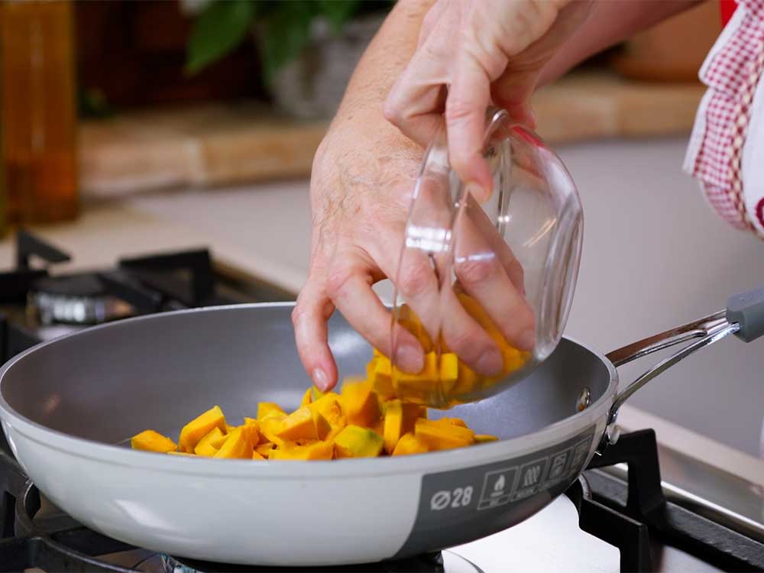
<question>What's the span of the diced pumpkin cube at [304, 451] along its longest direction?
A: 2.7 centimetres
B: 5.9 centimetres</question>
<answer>A</answer>
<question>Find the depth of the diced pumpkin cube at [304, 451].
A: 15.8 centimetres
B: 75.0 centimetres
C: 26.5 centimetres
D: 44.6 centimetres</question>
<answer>B</answer>
